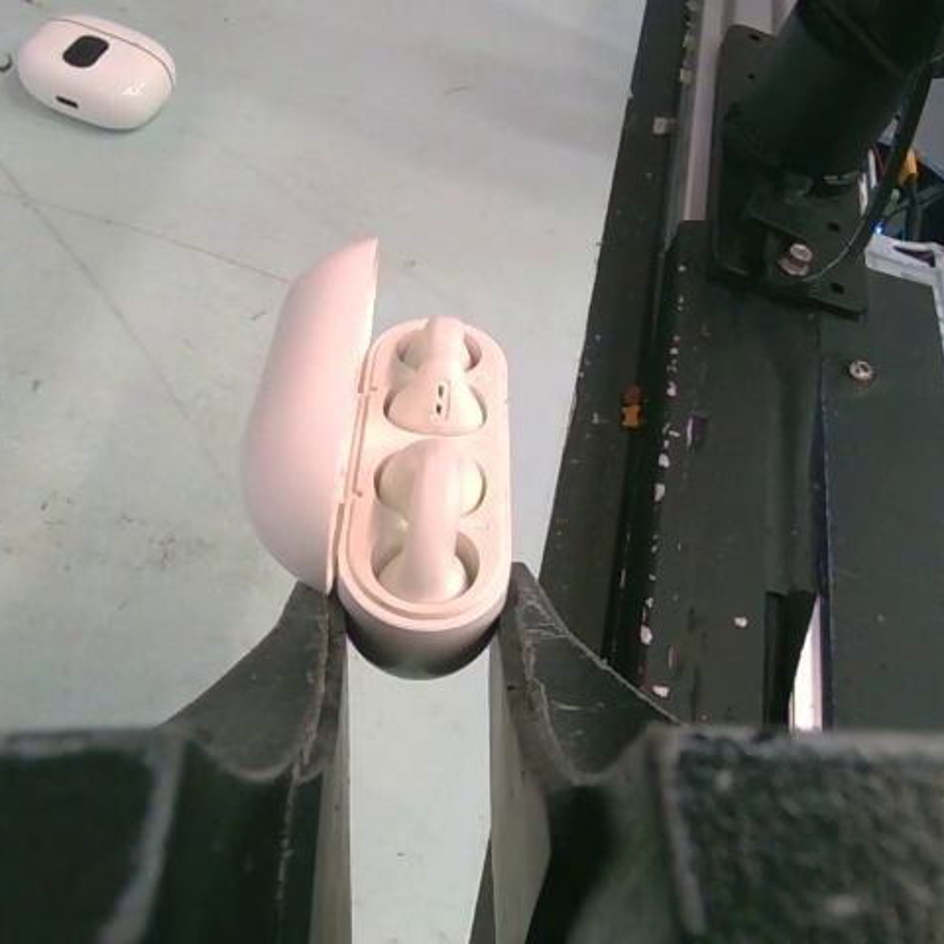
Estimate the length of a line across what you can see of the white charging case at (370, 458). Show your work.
Physical size: about 4.0 cm
Edge pixels: (240, 458), (508, 458)
Size in the image = 508 - 240 = 268 px
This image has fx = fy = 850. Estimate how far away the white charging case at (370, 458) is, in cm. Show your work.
Distance = focal length * physical size / size in the image = 850 * 4.0 / 268 = 12.7 cm
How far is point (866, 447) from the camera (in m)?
0.313
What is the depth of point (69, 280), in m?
0.286
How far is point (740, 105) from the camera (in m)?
0.387
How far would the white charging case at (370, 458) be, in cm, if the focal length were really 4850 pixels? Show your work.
Distance = focal length * physical size / size in the image = 4850 * 4.0 / 268 = 72.4 cm
